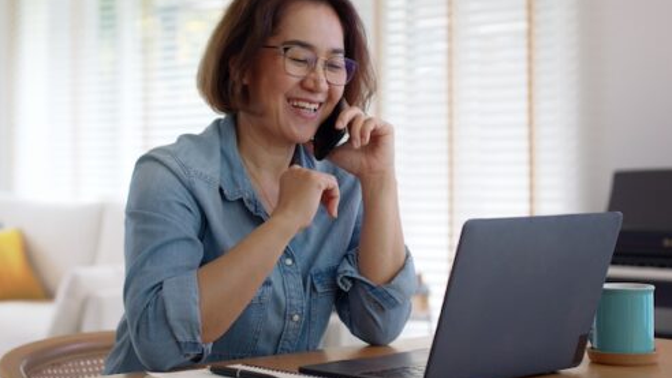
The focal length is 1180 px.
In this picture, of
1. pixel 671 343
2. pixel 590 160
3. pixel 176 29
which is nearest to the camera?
pixel 671 343

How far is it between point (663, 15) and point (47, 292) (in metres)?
2.69

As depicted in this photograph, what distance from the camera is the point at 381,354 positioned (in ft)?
5.38

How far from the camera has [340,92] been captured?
194 centimetres

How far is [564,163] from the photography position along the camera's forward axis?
13.3 ft

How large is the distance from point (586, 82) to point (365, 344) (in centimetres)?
237

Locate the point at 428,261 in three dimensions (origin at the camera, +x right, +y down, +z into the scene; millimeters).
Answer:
(350, 275, 4504)

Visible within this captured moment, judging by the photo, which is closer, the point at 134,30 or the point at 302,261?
the point at 302,261

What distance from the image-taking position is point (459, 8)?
4336 mm

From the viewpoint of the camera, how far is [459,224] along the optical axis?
4.37 m

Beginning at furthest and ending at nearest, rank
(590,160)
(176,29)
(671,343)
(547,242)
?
(176,29), (590,160), (671,343), (547,242)

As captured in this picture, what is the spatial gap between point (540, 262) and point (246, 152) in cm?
69

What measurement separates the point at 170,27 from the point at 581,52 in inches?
84.6

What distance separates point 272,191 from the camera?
6.33ft

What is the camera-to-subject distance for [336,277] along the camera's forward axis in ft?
6.11

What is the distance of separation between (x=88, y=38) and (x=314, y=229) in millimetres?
4144

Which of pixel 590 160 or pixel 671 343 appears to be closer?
pixel 671 343

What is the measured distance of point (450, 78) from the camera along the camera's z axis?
4327mm

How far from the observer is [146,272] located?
5.25ft

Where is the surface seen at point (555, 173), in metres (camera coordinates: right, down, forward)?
(0.76, -0.05, 4.09)

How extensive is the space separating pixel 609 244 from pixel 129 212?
26.5 inches

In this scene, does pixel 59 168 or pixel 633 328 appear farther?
pixel 59 168

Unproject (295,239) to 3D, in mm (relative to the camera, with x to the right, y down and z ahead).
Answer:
(-63, 79, 1842)
